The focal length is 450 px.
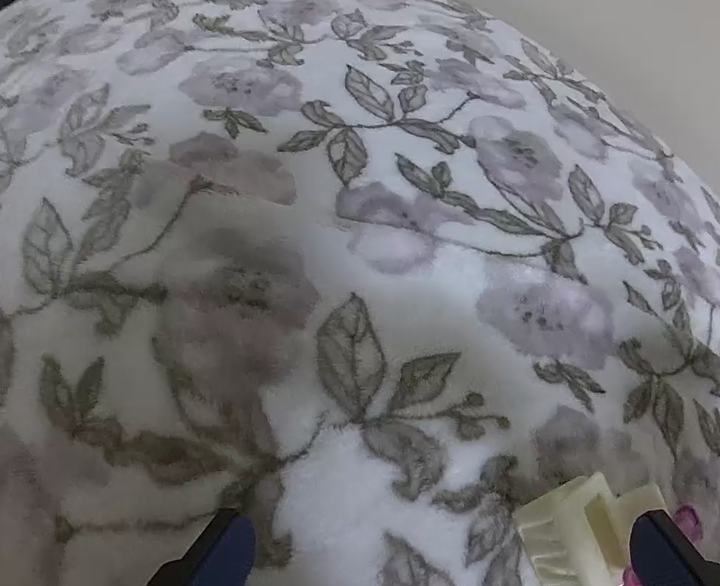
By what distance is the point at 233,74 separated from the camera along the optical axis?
9.66 inches

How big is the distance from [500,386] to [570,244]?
0.102 meters

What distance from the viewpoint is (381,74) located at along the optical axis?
0.272 meters

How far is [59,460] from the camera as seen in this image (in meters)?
0.124

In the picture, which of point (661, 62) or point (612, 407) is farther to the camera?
point (661, 62)

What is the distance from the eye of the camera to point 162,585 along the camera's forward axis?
0.232 feet

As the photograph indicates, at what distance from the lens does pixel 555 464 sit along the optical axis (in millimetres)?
157

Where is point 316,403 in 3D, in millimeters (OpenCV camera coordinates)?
(-15, 38, 153)

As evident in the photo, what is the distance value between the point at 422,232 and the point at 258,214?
7.3 cm

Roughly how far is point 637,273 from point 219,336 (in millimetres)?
223

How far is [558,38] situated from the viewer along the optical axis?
1.206 feet

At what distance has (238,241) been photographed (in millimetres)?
181

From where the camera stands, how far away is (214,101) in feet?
0.749

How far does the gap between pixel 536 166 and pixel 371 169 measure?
0.106 metres

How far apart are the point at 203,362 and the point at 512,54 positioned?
34.8 cm

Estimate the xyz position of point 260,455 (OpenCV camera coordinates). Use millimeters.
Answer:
(-34, 52, 140)

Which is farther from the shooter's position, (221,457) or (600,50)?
(600,50)

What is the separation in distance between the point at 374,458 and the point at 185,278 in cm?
9.9

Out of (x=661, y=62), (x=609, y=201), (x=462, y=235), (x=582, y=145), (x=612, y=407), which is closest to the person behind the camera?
(x=612, y=407)

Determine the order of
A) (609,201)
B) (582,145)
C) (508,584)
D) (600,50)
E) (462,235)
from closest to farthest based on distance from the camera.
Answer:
(508,584), (462,235), (609,201), (582,145), (600,50)

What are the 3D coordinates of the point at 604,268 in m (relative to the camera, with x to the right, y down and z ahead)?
(0.132, -0.018, 0.222)

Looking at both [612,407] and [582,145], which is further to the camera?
[582,145]

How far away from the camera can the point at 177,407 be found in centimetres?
14.3
